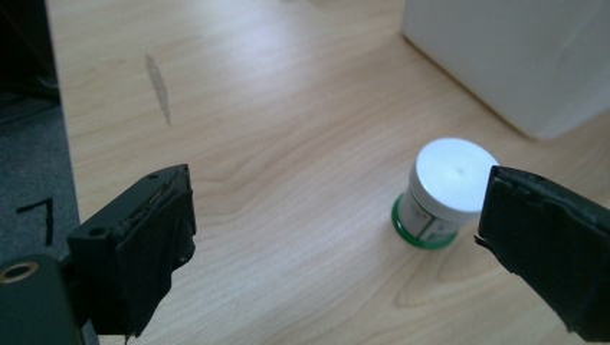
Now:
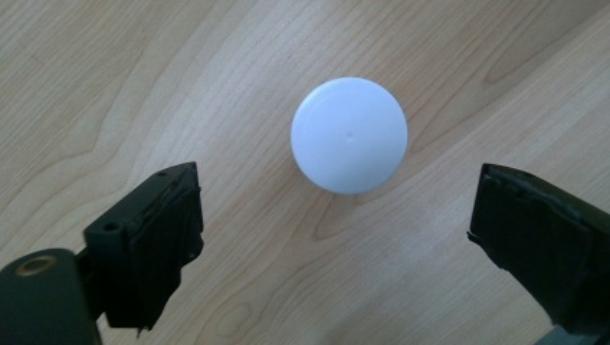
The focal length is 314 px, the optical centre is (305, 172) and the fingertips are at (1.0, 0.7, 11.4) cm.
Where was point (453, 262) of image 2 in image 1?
out of view
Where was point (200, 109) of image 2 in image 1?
[319, 174]
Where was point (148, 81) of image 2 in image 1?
[288, 148]
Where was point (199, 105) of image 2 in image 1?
[319, 171]
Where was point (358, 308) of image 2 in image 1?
out of view
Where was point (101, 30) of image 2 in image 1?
[269, 116]
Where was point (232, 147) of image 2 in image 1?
[337, 205]
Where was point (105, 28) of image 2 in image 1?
[272, 115]
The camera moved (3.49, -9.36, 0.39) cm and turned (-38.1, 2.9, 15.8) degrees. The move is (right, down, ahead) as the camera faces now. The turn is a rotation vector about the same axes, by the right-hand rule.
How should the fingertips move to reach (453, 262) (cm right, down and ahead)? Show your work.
Match in image 1: out of view, so can't triangulate
Estimated depth ≈ 16.5 cm
Right of the camera = (x - centre x) · depth / focal length = (453 - 305) · 16.5 / 314 = 7.8 cm
Down from the camera = (y - centre y) · depth / focal length = (262 - 172) · 16.5 / 314 = 4.7 cm
From the fingertips = (right, down, depth) - fingertips = (7.8, 4.7, 16.5) - (1.0, 0.7, 11.4) = (6.8, 4.0, 5.1) cm
Between the fingers? no
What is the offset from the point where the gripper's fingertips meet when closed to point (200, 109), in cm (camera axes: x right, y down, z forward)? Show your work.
Match in image 1: (319, 174)
Lens distortion: small
Without the rotation = (319, 174) rotated by (38.1, -2.9, -15.8) degrees = (269, -70)
Disparity in y = -70 - 109 = -179 px
Pixels from centre = -70 - 172 = -242 px
Depth = (focal length · move down - pixels from centre · move ahead) / disparity = (314 · (-9.36) - (-242) · 0.39) / (-179) = (-2939.04 - (-94.38)) / (-179) = -2844.66 / (-179) = 15.9 cm
Right of the camera = (x - centre x) · depth / focal length = (200 - 305) · 15.9 / 314 = -5.3 cm
Down from the camera = (y - centre y) · depth / focal length = (109 - 172) · 15.9 / 314 = -3.2 cm
From the fingertips = (right, down, depth) - fingertips = (-5.3, -3.2, 15.9) - (1.0, 0.7, 11.4) = (-6.3, -3.9, 4.5) cm
Between the fingers? no
